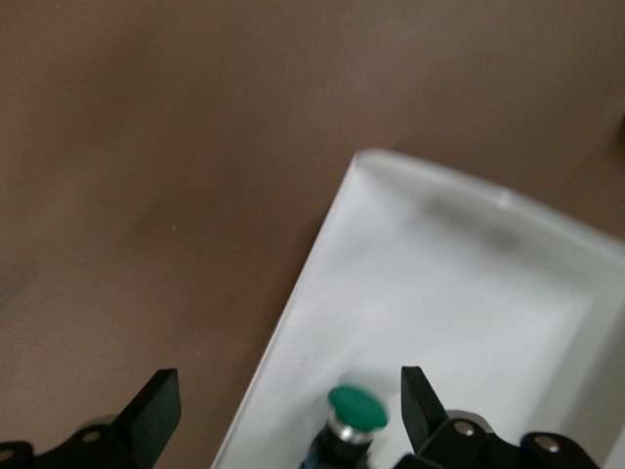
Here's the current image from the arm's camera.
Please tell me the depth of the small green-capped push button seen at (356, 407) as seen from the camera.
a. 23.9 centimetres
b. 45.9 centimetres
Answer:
a. 23.9 centimetres
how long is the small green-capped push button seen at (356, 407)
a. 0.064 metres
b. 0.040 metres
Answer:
b. 0.040 metres
